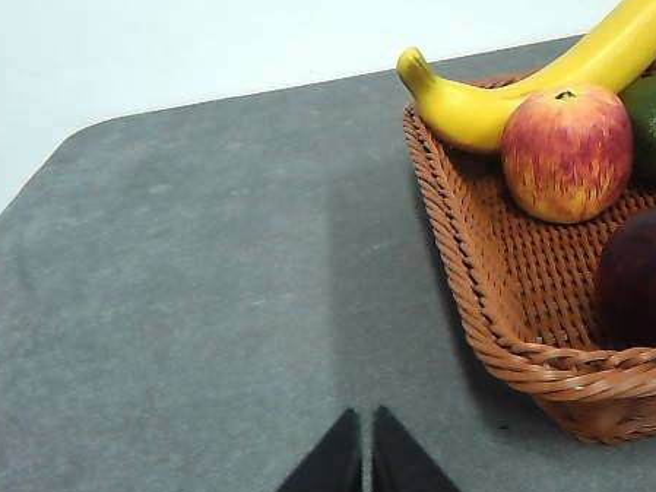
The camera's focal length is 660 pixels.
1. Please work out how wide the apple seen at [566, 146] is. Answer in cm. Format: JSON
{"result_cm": 6.7}
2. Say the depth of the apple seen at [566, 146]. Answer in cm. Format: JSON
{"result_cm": 33.9}
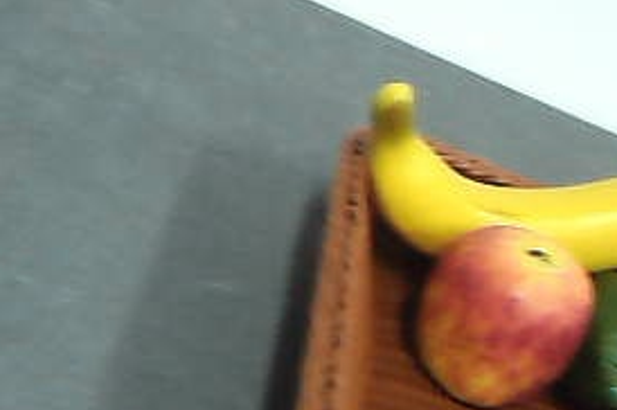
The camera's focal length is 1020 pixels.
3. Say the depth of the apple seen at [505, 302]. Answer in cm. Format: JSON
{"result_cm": 39.8}
